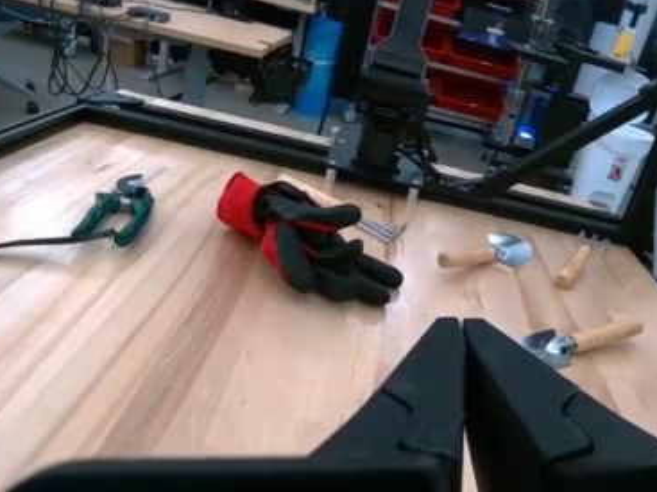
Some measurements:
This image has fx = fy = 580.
[request] In a per-half count of items, which half's total, left or right, does the trowel @ 555,347 add to?
[reply] right
[request] In a left-right flipped copy of this image, is the trowel @ 555,347 to the left or right of the gripper?
[reply] left
[request] Which half of the frame is the better place to drop a tool that must not touch the pale wooden handle @ 595,339, left or right?
[reply] left
